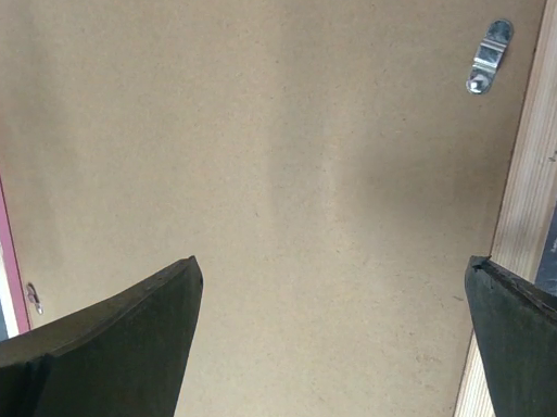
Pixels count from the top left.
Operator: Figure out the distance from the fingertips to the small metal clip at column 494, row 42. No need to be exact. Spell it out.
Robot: Nine centimetres.
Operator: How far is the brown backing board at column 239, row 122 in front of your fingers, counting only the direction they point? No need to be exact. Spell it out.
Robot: Eight centimetres.
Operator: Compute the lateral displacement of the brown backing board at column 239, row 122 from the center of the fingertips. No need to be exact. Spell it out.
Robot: Left four centimetres.
